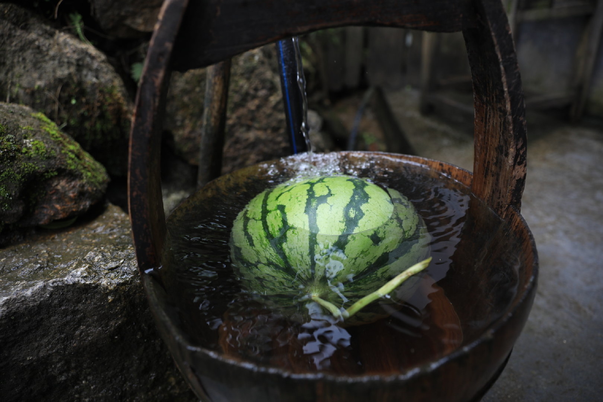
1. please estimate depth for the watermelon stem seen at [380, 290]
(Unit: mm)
approximately 488 mm
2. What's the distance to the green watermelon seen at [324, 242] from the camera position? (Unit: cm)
approximately 57 cm
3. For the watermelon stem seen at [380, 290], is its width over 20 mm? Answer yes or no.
no
